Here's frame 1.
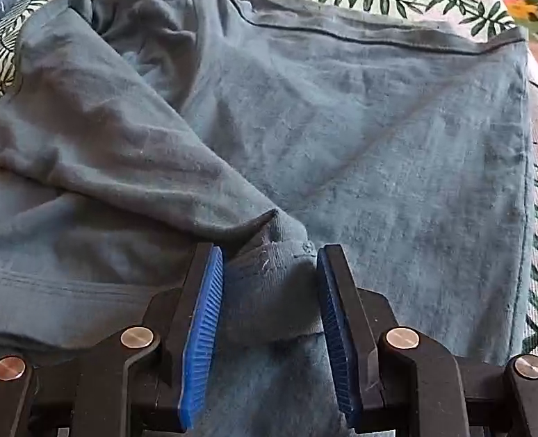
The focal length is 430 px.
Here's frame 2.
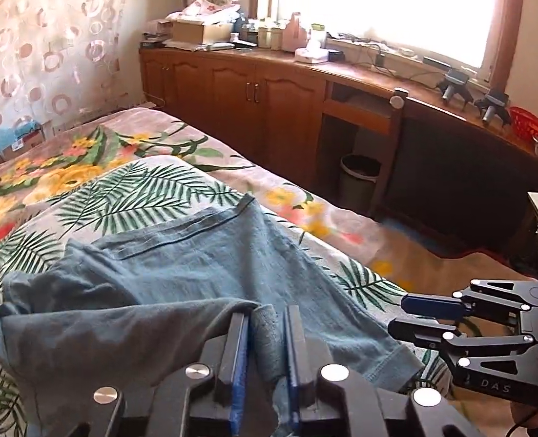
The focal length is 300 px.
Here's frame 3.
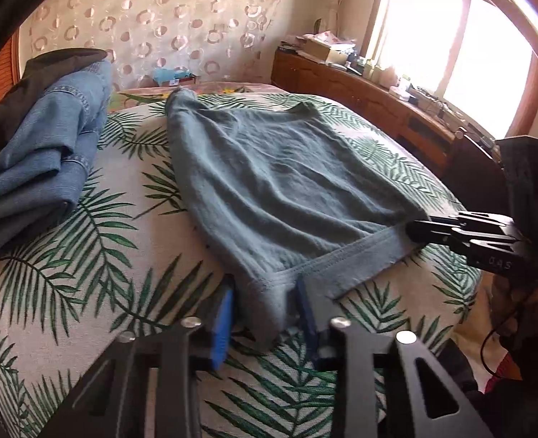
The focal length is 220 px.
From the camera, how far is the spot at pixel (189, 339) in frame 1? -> 3.3 inches
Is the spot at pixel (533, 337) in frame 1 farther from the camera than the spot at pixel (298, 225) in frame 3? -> no
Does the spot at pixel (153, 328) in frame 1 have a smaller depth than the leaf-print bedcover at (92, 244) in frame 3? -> yes
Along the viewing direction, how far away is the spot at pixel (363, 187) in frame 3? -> 7.9 inches
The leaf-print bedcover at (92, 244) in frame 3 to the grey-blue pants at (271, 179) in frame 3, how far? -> 6.0 inches
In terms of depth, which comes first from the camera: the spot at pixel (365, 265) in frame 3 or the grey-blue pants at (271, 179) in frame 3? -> the spot at pixel (365, 265) in frame 3
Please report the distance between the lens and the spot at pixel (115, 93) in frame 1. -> 7.2 inches
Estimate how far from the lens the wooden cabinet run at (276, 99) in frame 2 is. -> 52.0 inches
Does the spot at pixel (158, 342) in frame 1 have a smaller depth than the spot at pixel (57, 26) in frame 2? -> yes
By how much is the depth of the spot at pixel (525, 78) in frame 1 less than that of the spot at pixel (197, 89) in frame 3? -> 35.5 inches
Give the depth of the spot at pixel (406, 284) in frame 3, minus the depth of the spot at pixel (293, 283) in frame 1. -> 0.9 inches
